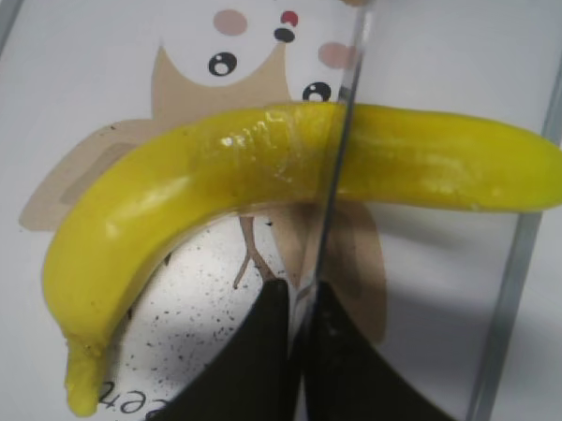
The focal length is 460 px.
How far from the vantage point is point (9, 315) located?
0.533 ft

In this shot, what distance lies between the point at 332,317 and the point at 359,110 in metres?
0.06

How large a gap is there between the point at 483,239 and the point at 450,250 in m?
0.01

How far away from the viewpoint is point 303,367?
10.7 cm

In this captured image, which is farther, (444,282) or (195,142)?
(444,282)

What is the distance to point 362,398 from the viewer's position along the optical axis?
0.07m

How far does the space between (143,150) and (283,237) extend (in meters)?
0.06

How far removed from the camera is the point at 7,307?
0.16 meters

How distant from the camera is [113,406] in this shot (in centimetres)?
16.2

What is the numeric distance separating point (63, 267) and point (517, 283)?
0.15 m

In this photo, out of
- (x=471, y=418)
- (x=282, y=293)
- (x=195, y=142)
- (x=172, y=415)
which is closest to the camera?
(x=172, y=415)

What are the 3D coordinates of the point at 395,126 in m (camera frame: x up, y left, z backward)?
(0.025, -0.034, -0.134)

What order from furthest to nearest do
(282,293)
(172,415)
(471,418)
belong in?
(471,418), (282,293), (172,415)

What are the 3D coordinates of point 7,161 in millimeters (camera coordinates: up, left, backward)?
(17, 97, -165)

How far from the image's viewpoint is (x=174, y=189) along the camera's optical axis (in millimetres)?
133

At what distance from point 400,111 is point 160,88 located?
0.09 metres

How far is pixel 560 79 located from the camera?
17.0 centimetres

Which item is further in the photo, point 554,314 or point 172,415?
point 554,314

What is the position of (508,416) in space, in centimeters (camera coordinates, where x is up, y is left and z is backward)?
(-7.5, -8.2, -16.8)

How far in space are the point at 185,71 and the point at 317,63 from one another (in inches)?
1.88

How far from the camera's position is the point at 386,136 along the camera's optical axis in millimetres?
133

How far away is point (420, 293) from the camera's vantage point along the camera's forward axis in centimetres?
16.5

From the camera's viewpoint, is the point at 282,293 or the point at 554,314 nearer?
the point at 282,293
